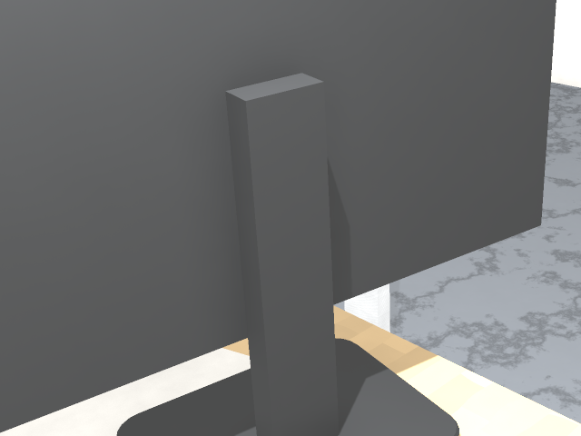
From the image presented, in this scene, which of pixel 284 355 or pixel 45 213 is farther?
pixel 284 355

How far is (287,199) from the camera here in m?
0.575

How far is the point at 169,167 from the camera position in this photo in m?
0.552

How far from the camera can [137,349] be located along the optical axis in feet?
1.920

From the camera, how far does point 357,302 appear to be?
6.783ft

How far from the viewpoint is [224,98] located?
1.826 feet

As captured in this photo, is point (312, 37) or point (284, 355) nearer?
point (312, 37)

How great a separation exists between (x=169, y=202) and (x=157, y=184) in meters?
0.015

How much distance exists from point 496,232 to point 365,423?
185 millimetres

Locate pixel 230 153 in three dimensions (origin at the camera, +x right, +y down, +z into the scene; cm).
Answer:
(-3.8, -4.0, 57.2)

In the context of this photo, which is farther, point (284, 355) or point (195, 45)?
point (284, 355)

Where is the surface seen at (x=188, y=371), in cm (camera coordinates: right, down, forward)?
(-8.7, 13.0, 77.7)

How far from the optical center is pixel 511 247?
2.755 meters

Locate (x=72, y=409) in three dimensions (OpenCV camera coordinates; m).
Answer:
(-0.176, 0.154, 0.739)

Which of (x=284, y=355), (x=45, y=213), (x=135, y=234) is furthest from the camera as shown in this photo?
(x=284, y=355)

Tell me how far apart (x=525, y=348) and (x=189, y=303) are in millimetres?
1820

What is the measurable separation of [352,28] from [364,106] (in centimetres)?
5.5

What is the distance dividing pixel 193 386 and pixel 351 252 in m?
0.197

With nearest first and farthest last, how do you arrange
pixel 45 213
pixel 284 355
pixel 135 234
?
pixel 45 213 < pixel 135 234 < pixel 284 355

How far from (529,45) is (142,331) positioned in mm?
352

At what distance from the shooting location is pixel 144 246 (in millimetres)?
562

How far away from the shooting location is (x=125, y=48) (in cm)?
51.2

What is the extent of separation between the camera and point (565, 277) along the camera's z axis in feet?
8.452
